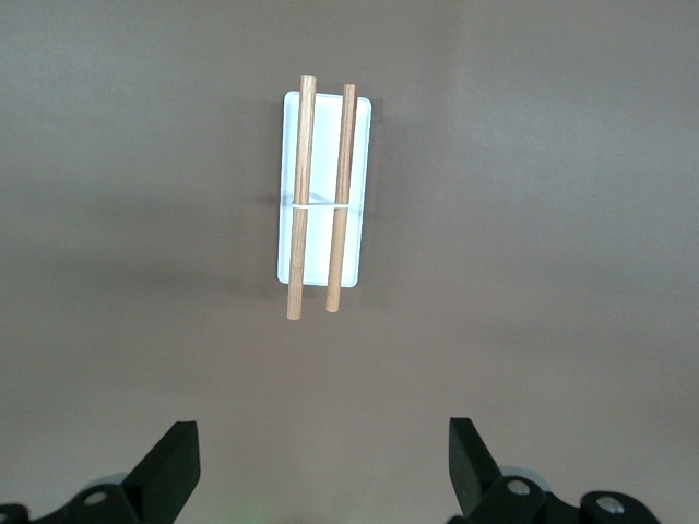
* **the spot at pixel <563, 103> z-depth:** 21.0 inches
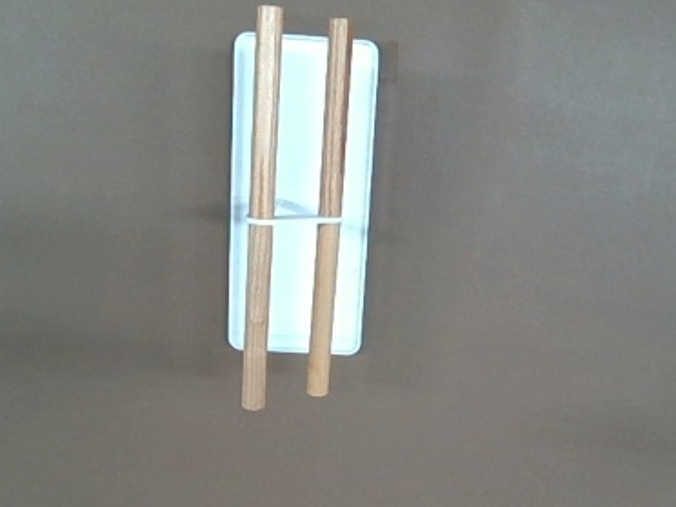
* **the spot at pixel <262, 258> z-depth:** 16.8 inches
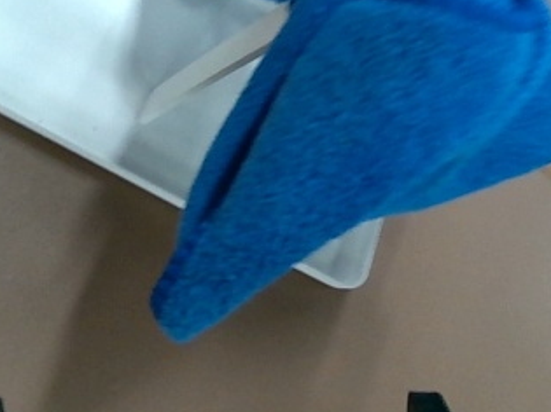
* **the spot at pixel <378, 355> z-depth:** 12.5 inches
